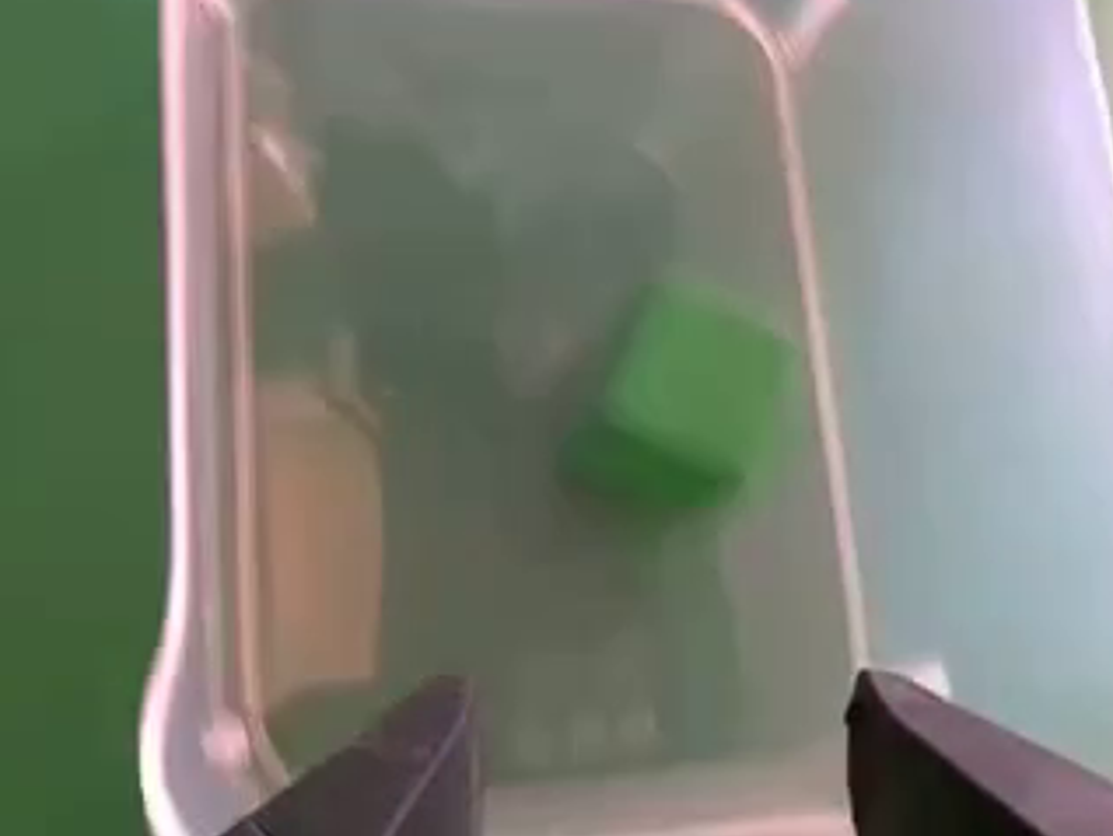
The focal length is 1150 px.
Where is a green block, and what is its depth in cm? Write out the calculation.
Location: (680, 390)
Opposite edges: (608, 367), (771, 449)
Size in the image = √((771 - 608)² + (449 - 367)²) = 182 px
Real size ≈ 3.1 cm
Depth = focal length · real size / size in the image = 1150 · 3.1 / 182 = 19.6 cm
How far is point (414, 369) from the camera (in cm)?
21.5
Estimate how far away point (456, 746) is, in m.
0.090
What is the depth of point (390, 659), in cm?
20.1
